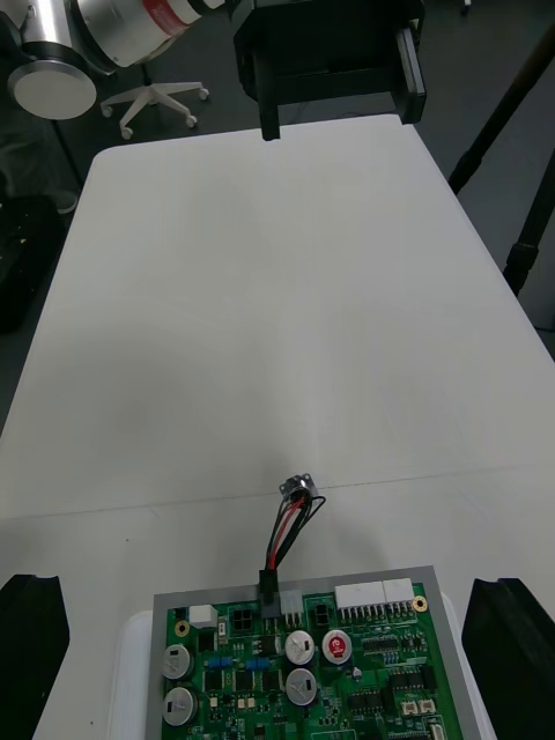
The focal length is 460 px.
Query: What's the depth of the plug @ (x=266, y=590) in this frame?
Result: 29.4cm
Query: What's the z-distance of point (x=465, y=23) from the camera?
Result: 353.0cm
Query: How far is point (x=267, y=394) from where the picture was taken?
Result: 59.3cm
Query: How distant is the board @ (x=302, y=678) from point (x=456, y=661)?
Result: 9.4cm
